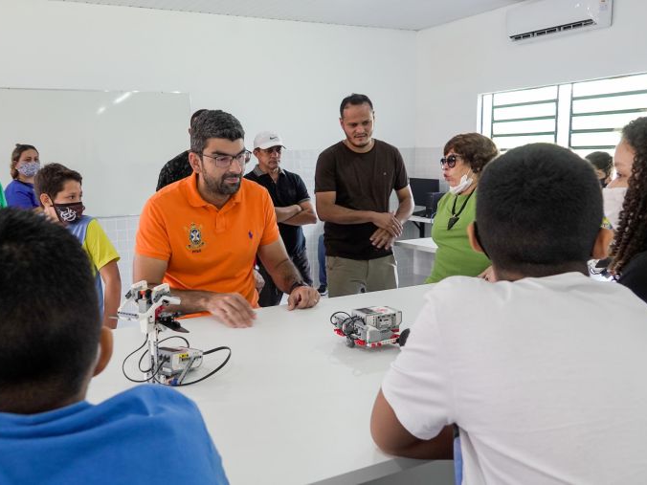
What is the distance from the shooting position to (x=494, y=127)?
19.2ft

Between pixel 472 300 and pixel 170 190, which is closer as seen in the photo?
pixel 472 300

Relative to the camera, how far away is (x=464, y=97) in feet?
19.6

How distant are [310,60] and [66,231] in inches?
210

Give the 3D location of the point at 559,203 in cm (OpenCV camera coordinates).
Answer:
(46, -8, 106)

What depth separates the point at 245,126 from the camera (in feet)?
17.6

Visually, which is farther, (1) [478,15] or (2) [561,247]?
(1) [478,15]

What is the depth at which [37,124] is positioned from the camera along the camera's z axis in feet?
14.8

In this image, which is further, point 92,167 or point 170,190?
point 92,167

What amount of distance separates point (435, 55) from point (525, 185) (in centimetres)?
569

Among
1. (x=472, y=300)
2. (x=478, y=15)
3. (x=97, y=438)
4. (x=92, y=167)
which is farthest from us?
(x=478, y=15)

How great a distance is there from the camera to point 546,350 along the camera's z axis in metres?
0.90

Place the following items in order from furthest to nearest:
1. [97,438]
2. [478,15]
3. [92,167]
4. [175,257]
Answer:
[478,15] > [92,167] > [175,257] > [97,438]

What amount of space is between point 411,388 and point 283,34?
5170 millimetres

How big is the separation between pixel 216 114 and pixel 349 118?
1279 millimetres

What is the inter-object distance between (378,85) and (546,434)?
18.9 ft

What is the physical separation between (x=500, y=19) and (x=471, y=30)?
392 millimetres

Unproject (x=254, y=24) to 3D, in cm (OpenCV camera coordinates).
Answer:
(-70, -221, 537)

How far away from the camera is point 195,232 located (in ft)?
7.24

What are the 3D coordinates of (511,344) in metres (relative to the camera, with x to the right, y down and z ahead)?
(0.32, 0.17, 0.91)

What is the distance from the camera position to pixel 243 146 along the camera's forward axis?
7.58 ft

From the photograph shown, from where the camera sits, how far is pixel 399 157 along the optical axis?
3626 mm

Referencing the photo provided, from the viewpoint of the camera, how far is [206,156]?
227cm
